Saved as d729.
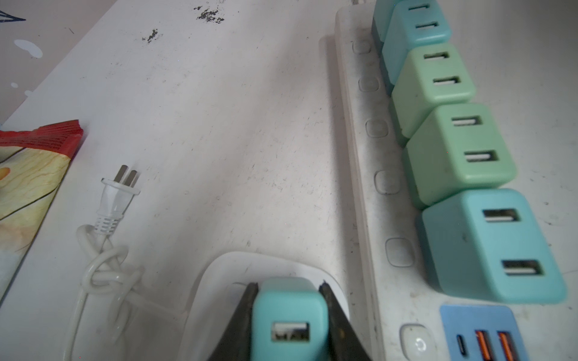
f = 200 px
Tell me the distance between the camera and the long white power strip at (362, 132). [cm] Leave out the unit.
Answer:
15.6
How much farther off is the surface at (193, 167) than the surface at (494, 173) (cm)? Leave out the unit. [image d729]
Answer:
12.0
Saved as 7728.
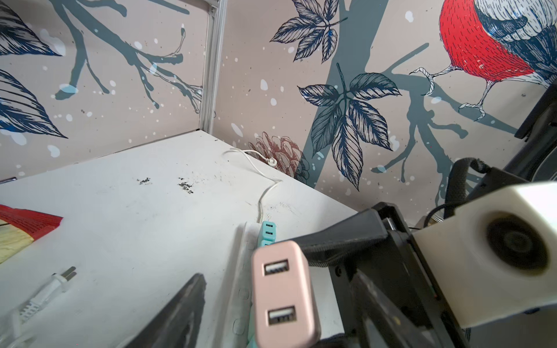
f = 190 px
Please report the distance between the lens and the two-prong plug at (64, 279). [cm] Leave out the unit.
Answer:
25.0
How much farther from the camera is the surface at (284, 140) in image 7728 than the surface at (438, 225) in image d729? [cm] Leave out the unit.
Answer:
60.9
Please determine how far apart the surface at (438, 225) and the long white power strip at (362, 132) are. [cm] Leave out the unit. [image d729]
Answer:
7.9
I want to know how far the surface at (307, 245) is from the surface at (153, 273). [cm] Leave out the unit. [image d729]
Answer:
13.2
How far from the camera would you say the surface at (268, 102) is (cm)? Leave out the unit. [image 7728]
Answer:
68.4
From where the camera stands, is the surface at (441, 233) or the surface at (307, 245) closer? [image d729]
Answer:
surface at (441, 233)
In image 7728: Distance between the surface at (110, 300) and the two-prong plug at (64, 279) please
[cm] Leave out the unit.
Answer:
6.0
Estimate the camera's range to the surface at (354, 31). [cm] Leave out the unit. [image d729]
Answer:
19.8
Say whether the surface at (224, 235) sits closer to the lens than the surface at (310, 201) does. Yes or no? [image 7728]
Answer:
yes
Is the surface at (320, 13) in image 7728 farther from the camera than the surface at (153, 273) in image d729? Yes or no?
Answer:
yes
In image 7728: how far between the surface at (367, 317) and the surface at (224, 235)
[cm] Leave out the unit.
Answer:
36.9
